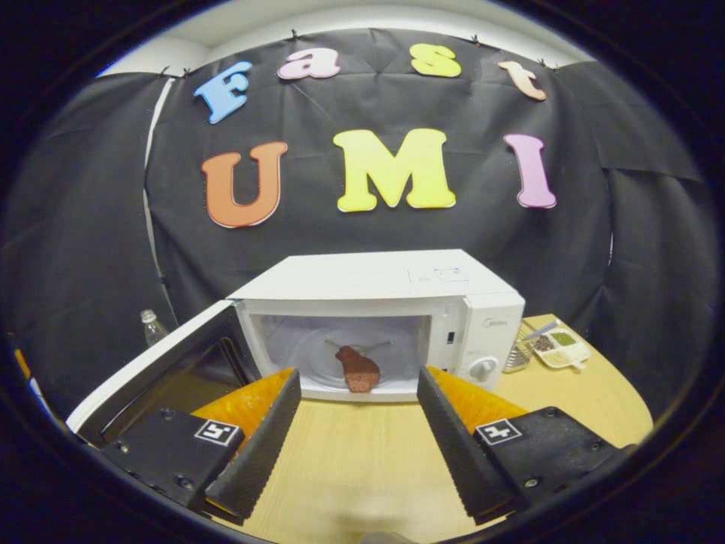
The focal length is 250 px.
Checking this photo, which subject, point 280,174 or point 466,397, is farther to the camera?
point 280,174

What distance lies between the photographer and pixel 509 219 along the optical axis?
0.667m

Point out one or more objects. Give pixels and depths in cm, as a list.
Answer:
- food (358, 371): 41.8 cm
- wooden desk (349, 452): 27.4 cm
- white microwave (379, 301): 30.3 cm

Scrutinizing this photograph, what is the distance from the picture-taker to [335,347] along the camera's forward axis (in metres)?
0.501

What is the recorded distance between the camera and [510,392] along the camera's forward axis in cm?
35.6

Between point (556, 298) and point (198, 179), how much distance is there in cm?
139.5

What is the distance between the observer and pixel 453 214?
2.273ft

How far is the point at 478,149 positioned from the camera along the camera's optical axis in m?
0.637

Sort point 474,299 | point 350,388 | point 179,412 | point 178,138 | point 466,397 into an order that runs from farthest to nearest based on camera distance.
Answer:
point 178,138
point 350,388
point 474,299
point 466,397
point 179,412

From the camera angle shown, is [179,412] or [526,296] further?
[526,296]

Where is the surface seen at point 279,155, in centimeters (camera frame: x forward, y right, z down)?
(64.8, -25.4, -41.8)

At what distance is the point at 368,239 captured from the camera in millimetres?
734

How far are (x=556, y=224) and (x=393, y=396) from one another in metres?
0.822

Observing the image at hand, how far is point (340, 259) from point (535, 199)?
0.696 meters

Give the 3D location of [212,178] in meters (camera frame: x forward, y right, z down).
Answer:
(0.646, -0.500, -0.363)

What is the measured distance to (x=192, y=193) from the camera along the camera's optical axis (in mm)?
651

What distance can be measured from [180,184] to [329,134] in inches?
22.34

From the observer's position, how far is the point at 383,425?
33.1 cm
